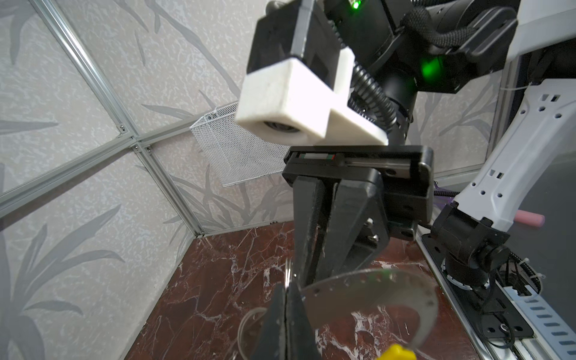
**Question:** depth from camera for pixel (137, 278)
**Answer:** 22.7in from the camera.

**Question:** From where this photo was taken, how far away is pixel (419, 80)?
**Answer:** It's about 7.0in away.

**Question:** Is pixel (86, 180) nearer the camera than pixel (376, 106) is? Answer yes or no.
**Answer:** No.

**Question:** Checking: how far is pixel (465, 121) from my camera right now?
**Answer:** It's roughly 21.7in from the lens.

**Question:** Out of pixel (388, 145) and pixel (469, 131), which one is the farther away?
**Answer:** It would be pixel (469, 131).

